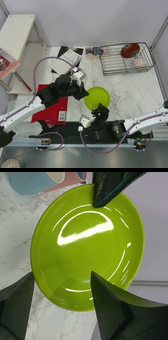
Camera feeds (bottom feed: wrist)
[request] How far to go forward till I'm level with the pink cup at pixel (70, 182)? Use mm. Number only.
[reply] 299
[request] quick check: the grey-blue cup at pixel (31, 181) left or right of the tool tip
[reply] left
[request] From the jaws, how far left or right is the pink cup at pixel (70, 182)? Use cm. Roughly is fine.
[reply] right by 2
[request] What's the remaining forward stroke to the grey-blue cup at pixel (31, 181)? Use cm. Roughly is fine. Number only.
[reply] 22
